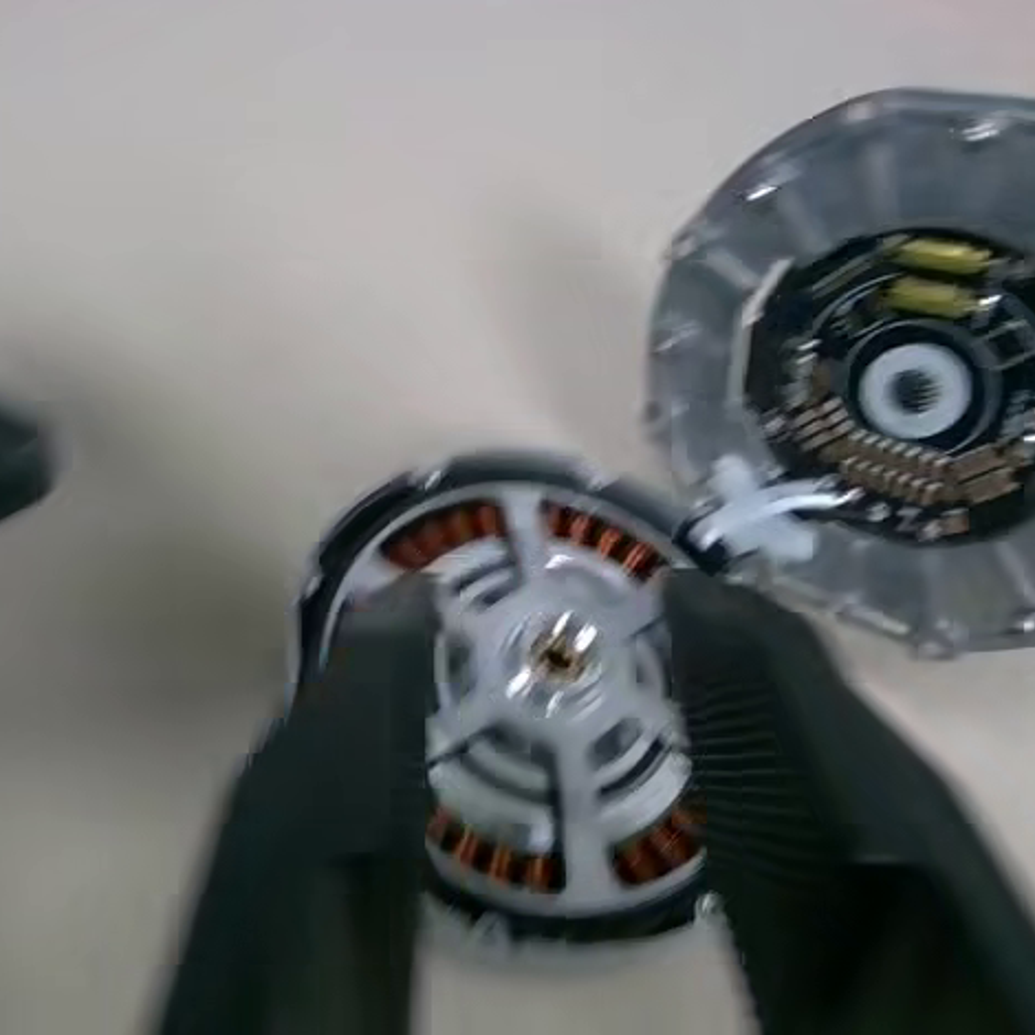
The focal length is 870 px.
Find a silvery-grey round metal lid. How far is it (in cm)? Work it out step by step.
Pixel: (908, 320)
Edge pixels: (906, 91), (906, 641)
Size in the image = 641 - 91 = 550 px
True size: about 9.1 cm
Depth = focal length * true size / size in the image = 870 * 9.1 / 550 = 14.4 cm
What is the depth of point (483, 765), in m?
0.131
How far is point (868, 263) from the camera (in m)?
0.138
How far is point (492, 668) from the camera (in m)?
0.134
